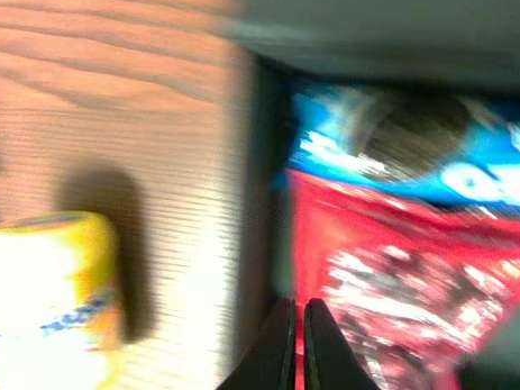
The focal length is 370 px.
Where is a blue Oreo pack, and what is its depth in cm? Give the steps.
Pixel: (440, 148)
Edge pixels: (469, 204), (481, 99)
Size in the image = √((481 - 469)² + (204 - 99)²) = 106 px
Actual size ≈ 3.9 cm
Depth = focal length × actual size / size in the image = 370 × 3.9 / 106 = 13.6 cm
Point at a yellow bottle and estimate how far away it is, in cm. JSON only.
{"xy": [43, 256], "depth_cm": 16.6}
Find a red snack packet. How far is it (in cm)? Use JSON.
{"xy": [422, 273], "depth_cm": 14.9}
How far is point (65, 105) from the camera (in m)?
0.204
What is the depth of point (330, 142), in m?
0.141
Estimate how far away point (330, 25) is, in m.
0.170
